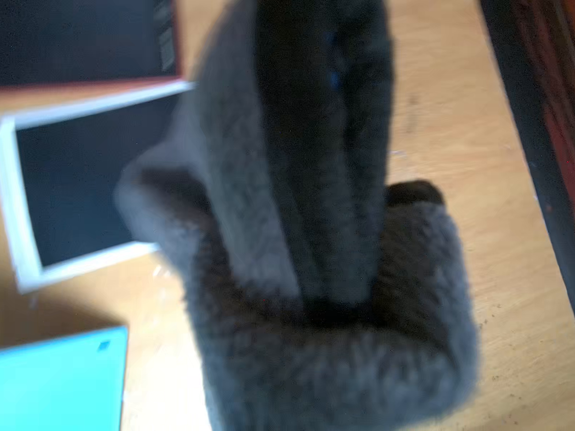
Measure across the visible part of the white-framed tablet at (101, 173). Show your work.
Physical size ~ 15.8 cm
Edges: (88, 100), (117, 262)
Size in the image = sqrt((117 - 88)**2 + (262 - 100)**2) = 165 px
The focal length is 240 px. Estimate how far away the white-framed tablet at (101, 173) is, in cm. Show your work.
Distance = focal length * physical size / size in the image = 240 * 15.8 / 165 = 23.0 cm
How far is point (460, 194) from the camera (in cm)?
27.9
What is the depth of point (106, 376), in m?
0.228
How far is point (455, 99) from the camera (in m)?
0.288
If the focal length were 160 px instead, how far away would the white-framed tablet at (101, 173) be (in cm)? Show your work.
Distance = focal length * physical size / size in the image = 160 * 15.8 / 165 = 15.3 cm
